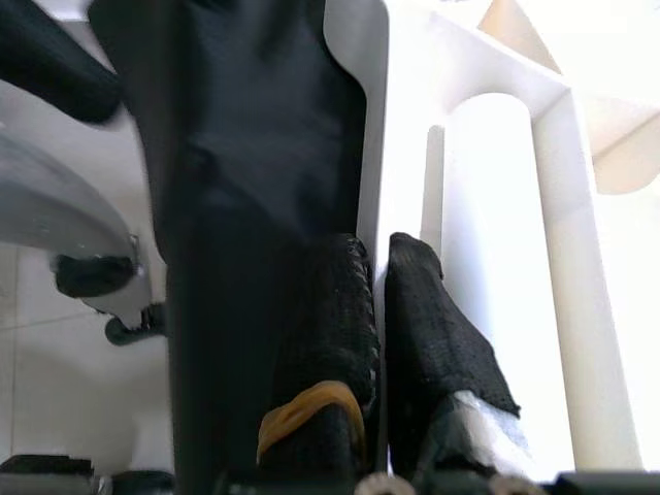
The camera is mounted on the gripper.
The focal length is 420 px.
Q1. So how far away from us is point [470, 202] in this picture?
A1. Around 0.120 metres

Q2. Depth comparison between point [395, 52] and point [385, 321]: which is farther?
A2. Point [395, 52]

Q3. please estimate depth for point [411, 240]
A3. Around 0.086 metres

Q4. Does the gap between the lens and point [406, 352] exceed 0.088 metres?
A4. No

